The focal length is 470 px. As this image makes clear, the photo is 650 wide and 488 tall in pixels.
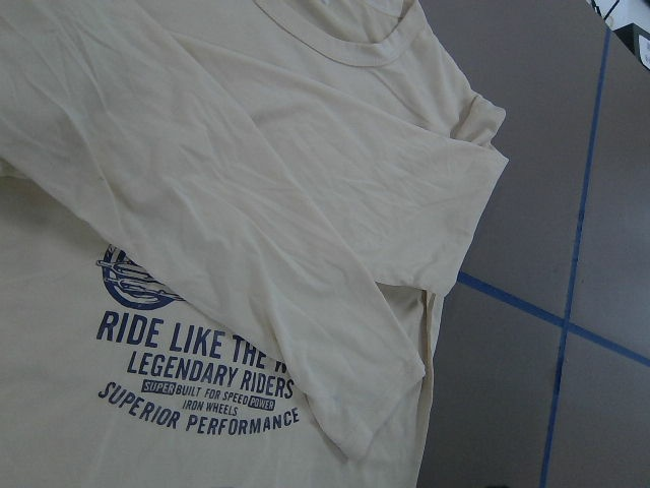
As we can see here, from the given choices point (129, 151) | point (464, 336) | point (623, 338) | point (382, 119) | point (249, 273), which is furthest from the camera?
point (623, 338)

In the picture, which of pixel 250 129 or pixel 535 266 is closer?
pixel 250 129

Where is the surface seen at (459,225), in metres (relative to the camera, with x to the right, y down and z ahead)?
(0.114, -0.018, 0.404)

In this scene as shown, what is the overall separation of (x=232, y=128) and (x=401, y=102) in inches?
6.38

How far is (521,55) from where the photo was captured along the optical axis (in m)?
0.504

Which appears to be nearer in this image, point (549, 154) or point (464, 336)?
point (464, 336)

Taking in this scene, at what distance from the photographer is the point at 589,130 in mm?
573

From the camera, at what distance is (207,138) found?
305 mm

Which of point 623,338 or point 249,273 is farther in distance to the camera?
point 623,338

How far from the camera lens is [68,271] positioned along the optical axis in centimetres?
25.9

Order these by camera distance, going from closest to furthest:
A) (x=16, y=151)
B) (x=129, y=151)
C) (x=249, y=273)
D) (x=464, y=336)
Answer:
(x=16, y=151), (x=129, y=151), (x=249, y=273), (x=464, y=336)

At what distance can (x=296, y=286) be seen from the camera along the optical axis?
336 mm

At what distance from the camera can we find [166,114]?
292mm

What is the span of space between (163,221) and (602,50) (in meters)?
0.602

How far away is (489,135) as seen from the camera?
0.432 meters

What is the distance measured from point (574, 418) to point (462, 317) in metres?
0.216

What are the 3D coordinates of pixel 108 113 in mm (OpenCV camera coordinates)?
(-126, -77, 273)

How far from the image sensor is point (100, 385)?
0.864 feet

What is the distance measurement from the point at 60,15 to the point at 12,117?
0.065m

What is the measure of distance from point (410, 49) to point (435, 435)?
33.5cm

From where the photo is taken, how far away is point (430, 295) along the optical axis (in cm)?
40.4

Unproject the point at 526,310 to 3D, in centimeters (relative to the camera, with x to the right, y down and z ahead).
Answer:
(20.6, 6.5, 48.5)

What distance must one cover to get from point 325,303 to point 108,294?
0.486 feet
